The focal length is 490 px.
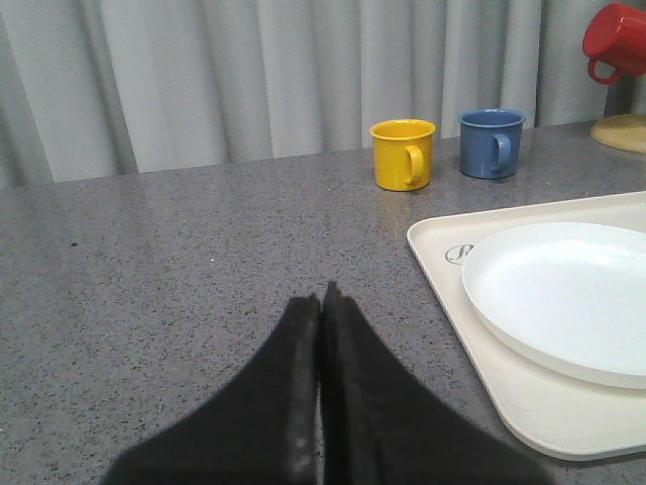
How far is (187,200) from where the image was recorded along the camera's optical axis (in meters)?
0.61

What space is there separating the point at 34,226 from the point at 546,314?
550 mm

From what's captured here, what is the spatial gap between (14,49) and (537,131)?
72.2 centimetres

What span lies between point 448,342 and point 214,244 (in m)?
0.26

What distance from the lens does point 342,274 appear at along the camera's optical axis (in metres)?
0.43

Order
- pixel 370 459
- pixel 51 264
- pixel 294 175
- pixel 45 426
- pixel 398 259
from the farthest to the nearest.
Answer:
pixel 294 175, pixel 51 264, pixel 398 259, pixel 45 426, pixel 370 459

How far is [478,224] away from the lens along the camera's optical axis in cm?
48.7

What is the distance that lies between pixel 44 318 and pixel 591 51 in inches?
26.07

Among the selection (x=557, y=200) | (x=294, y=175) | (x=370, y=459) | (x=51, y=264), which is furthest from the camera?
(x=294, y=175)

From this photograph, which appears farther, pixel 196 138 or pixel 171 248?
pixel 196 138

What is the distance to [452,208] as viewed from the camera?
53.3 cm

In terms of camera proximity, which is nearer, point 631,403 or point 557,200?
point 631,403

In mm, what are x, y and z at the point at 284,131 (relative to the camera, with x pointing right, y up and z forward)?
(-58, 128, 720)

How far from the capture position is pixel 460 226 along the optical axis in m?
0.49

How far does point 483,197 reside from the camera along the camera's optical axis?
55.2cm

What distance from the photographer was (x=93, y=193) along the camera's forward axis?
66.6 cm

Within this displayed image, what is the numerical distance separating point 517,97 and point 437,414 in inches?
29.25

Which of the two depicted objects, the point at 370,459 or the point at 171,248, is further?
the point at 171,248

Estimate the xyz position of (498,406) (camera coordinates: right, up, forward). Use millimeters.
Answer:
(98, -105, 280)

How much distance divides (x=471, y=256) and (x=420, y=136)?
18.9 cm

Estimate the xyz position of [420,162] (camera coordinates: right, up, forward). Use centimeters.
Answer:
(10.7, 6.4, 55.1)

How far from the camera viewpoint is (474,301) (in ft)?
1.16

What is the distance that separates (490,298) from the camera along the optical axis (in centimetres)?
38.1
